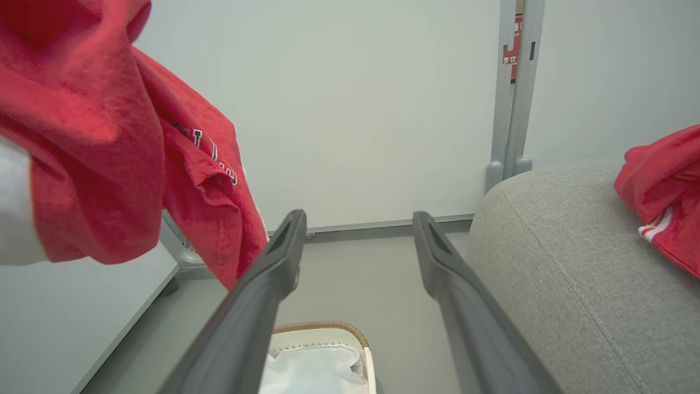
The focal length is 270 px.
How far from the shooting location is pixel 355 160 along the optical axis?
27.97 inches

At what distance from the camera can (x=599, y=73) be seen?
547 mm

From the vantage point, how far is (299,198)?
2.599 ft

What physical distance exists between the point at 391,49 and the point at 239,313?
62.1cm

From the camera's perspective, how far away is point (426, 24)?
54.2cm

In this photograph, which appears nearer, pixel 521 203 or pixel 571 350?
pixel 571 350

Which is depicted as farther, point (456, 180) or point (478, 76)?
point (456, 180)

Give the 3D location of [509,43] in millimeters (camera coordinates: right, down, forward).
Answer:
(333, -315, 547)

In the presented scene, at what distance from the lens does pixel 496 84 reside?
58.6cm

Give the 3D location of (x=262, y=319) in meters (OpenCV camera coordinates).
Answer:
(-0.023, 0.033, 0.071)

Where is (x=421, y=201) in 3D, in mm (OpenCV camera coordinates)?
(202, 17, 750)

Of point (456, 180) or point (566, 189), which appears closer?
point (566, 189)

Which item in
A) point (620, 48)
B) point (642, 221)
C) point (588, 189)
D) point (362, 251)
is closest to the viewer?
point (642, 221)

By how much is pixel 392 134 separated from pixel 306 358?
51.6 centimetres

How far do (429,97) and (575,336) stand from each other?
519 millimetres

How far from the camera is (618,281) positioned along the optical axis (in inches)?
8.97

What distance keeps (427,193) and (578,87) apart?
402mm

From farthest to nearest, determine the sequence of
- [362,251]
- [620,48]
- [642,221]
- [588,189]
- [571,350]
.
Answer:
[362,251]
[620,48]
[588,189]
[642,221]
[571,350]

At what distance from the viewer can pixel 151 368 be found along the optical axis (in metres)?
0.617

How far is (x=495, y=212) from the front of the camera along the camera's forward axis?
398 millimetres

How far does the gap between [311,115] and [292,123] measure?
55 millimetres

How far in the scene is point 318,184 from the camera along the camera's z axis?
0.760 m

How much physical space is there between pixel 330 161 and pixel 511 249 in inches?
19.16
